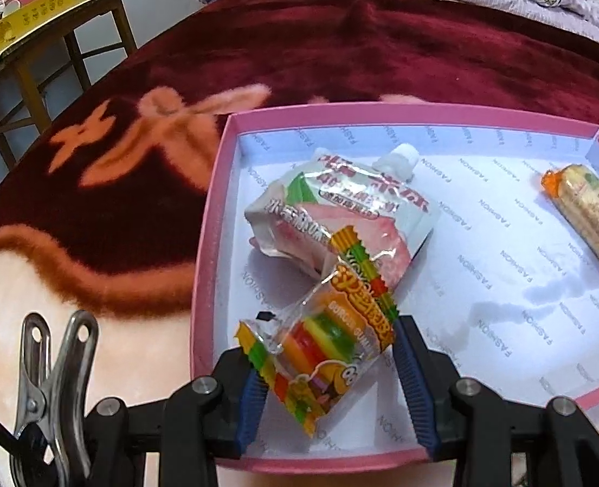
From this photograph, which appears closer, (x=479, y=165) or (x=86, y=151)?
(x=479, y=165)

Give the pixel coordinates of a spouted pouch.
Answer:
(340, 211)

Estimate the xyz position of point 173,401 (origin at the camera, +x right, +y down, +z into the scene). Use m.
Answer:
(-0.033, 0.040, 0.073)

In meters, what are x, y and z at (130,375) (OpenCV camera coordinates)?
(-0.082, 0.062, 0.135)

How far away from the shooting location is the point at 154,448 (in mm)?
67

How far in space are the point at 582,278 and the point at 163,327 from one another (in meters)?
0.228

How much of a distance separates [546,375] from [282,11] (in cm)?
59.0

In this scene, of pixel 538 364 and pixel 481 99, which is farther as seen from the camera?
pixel 481 99

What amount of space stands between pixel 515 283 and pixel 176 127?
238 mm

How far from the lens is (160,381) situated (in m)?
0.133

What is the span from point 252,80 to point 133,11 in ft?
6.309

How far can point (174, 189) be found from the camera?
7.61 inches

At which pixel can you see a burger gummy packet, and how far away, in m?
(325, 344), 0.100 m

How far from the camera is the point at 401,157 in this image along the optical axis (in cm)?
17.2

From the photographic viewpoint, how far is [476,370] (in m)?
0.123

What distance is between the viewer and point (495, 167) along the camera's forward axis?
188 mm

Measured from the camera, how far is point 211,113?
222mm

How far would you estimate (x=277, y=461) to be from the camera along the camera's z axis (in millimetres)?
91

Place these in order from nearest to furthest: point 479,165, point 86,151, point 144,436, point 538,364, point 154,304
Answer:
point 144,436 < point 538,364 < point 154,304 < point 479,165 < point 86,151

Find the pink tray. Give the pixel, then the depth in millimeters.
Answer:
(208, 247), 136 millimeters
